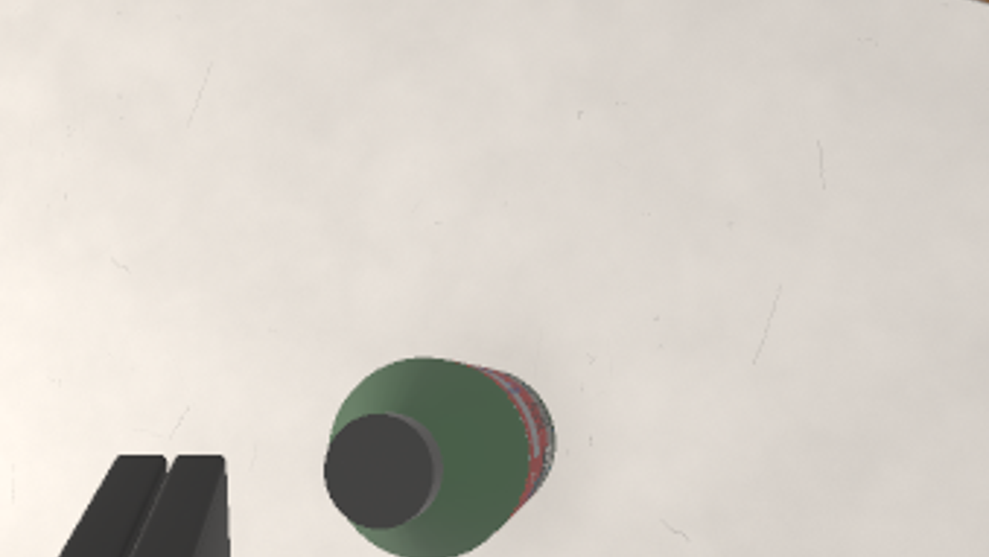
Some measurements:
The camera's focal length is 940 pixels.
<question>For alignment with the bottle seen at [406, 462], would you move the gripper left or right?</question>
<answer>Hmm, right.</answer>
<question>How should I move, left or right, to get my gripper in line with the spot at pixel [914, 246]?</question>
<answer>I'm going with right.</answer>
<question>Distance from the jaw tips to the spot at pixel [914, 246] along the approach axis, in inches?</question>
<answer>Something like 10.2 in.</answer>
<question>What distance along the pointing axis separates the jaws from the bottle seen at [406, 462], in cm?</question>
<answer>I'd say 10.5 cm.</answer>
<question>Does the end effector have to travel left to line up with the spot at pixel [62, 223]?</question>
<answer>Yes.</answer>
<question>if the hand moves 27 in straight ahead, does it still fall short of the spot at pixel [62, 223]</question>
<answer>No.</answer>
